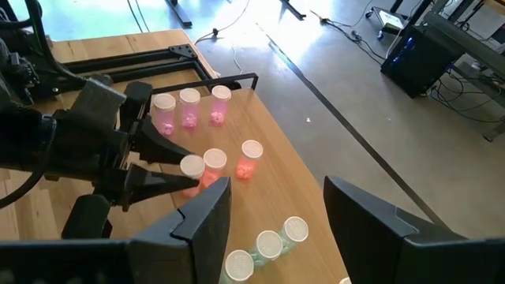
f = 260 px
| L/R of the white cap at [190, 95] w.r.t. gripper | left |
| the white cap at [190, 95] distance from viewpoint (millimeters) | 339 |
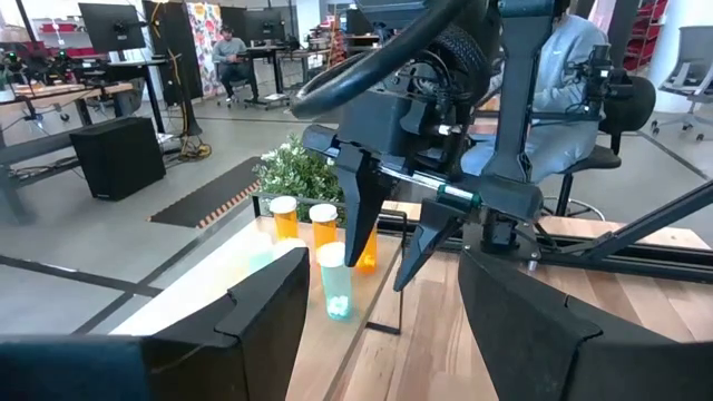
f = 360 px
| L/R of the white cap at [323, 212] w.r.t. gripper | left |
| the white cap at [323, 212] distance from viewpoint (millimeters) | 359 |
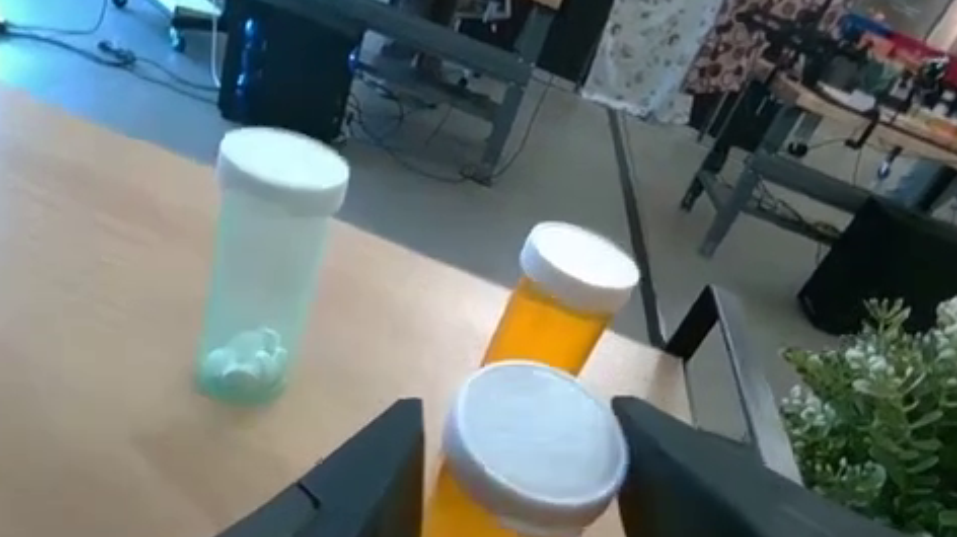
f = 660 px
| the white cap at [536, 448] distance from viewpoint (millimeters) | 92 |
